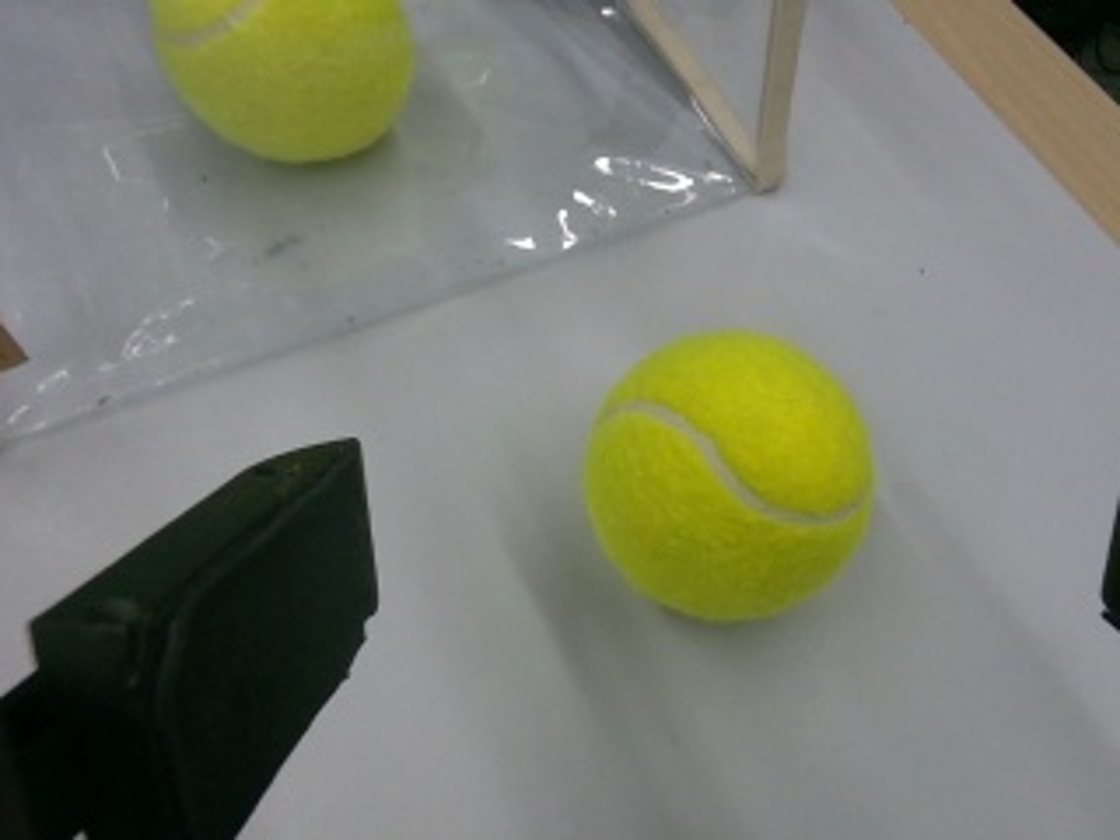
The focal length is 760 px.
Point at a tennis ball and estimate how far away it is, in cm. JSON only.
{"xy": [729, 449], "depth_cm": 14.9}
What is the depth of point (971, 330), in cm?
25.5
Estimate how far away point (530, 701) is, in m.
0.179
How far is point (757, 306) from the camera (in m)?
0.245
